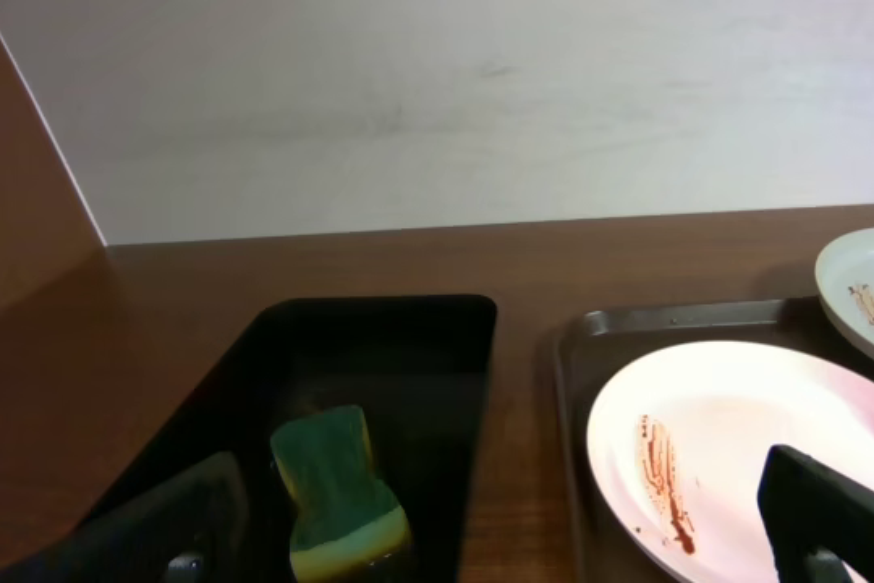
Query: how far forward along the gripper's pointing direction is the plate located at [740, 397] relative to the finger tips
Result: About 8.1 inches along the axis.
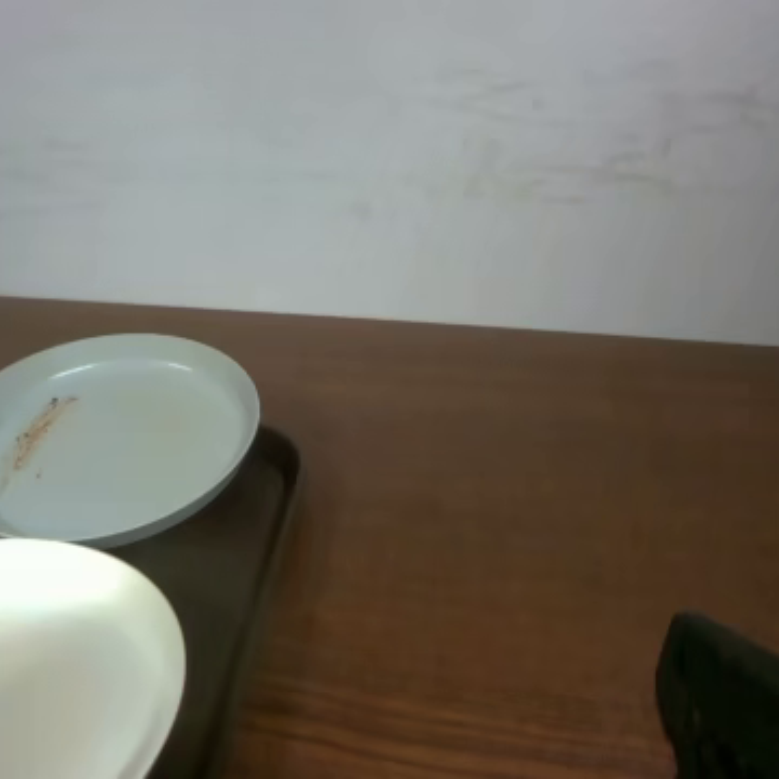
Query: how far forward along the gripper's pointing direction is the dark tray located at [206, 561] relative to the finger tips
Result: About 8.6 inches along the axis.
